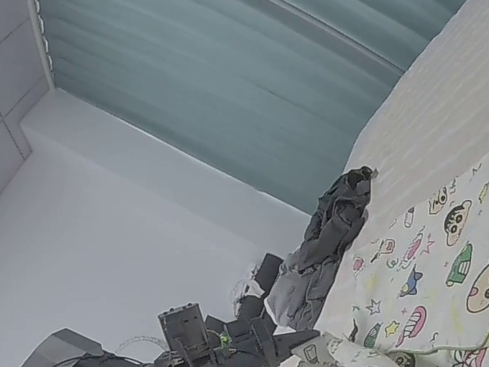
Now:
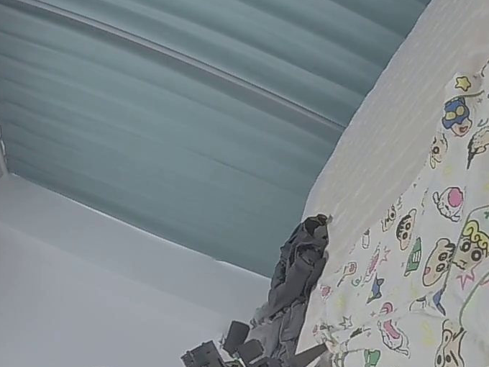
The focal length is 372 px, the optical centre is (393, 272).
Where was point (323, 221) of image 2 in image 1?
[367, 176]
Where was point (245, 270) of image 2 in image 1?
[286, 204]
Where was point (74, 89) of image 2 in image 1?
[124, 8]
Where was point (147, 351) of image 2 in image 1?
[179, 274]
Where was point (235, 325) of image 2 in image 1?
[269, 258]
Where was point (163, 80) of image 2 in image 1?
[216, 4]
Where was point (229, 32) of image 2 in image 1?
out of view
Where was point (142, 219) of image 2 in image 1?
[187, 142]
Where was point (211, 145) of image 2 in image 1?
[262, 75]
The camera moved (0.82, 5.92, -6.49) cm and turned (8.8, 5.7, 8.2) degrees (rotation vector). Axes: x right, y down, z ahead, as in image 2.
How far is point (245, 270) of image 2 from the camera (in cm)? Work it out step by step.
In image 1: (286, 204)
Lens distortion: too large to triangulate
Depth by eye ≈ 295.4 cm
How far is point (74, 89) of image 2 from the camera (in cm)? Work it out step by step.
In image 1: (124, 8)
Lens distortion: too large to triangulate
Depth by eye ≈ 165.8 cm
